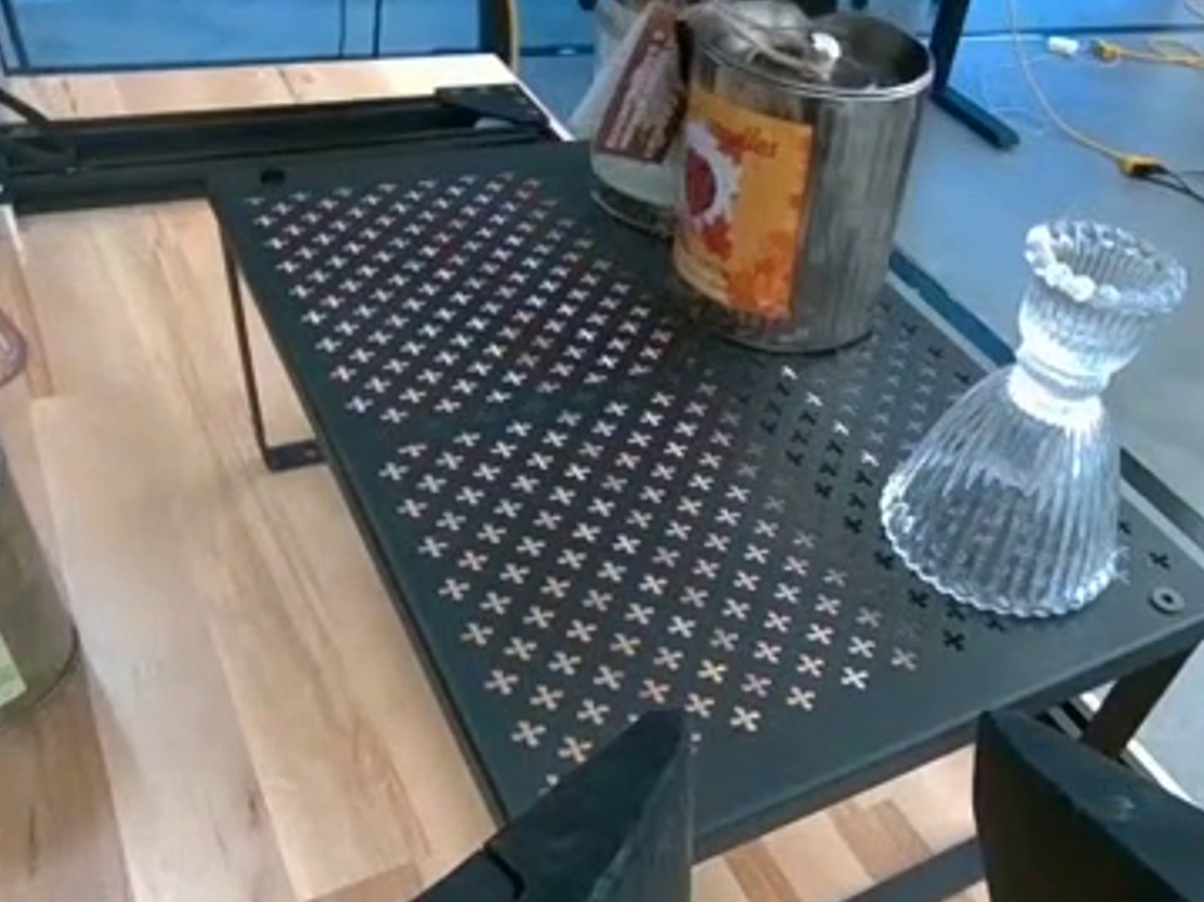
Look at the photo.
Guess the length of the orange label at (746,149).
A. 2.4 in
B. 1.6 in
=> A. 2.4 in
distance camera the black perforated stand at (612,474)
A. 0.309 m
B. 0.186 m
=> A. 0.309 m
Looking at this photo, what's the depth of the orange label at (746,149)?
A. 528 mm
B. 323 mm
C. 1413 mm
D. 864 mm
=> B. 323 mm
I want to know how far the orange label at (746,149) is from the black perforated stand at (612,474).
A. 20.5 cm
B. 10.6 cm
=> B. 10.6 cm
